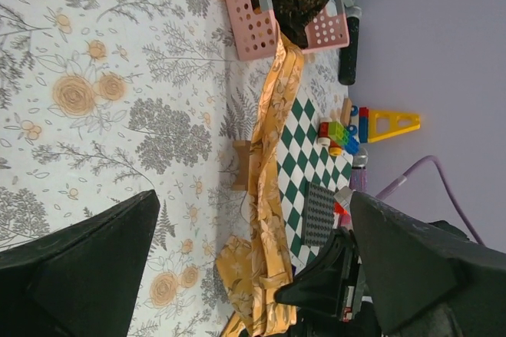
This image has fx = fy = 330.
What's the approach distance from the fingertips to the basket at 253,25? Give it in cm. About 37.6 cm.
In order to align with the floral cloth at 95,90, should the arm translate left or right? left
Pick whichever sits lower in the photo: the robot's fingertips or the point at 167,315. The point at 167,315 is lower in the photo.
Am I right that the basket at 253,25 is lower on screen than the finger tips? No.
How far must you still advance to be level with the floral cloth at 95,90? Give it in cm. The floral cloth at 95,90: 18.4 cm.
